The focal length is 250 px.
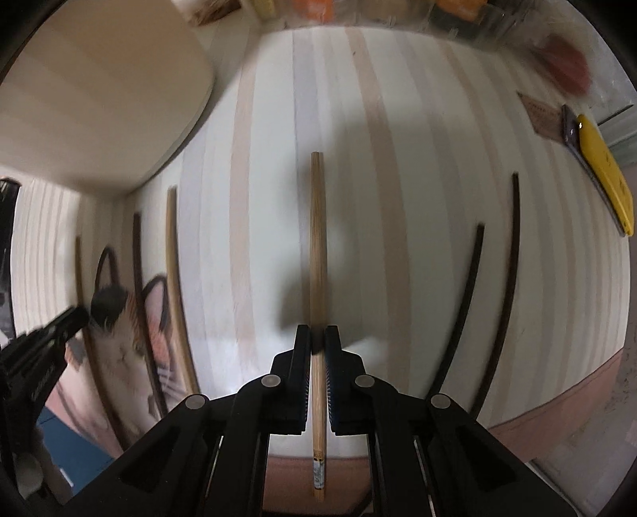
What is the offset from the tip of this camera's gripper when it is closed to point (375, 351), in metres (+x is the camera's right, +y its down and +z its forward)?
(0.032, 0.010, 0.002)

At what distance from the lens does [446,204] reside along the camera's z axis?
0.127 meters

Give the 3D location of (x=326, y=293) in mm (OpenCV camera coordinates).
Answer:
(5, 12, 131)

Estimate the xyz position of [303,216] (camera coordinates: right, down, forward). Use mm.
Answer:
(-8, -30, 135)

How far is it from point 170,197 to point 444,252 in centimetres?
18.0

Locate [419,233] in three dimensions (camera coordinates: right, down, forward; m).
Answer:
(0.058, -0.021, 0.129)

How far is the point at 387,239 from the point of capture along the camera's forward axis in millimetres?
130

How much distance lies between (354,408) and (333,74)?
191mm

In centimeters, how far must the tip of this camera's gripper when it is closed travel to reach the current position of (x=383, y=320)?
3.7

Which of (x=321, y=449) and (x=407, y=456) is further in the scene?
(x=321, y=449)

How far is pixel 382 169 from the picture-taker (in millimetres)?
130

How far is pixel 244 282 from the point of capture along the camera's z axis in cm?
13.7

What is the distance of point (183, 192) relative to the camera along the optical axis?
14.1cm

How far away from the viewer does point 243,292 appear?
13.7cm

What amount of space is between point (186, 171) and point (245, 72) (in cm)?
9.2

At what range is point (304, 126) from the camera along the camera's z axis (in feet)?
0.441

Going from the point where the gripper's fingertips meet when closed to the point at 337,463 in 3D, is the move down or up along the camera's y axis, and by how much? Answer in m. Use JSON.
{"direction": "down", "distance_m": 0.097}

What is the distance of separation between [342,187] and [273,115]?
7.0 centimetres

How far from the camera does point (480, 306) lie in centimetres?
12.3

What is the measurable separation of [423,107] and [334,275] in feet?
0.422

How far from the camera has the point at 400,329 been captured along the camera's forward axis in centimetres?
12.9

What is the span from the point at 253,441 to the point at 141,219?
0.171 meters

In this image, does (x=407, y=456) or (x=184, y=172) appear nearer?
(x=407, y=456)

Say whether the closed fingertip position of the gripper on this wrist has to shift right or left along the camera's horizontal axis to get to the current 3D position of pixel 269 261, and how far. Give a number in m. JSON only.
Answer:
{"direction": "left", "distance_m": 0.028}
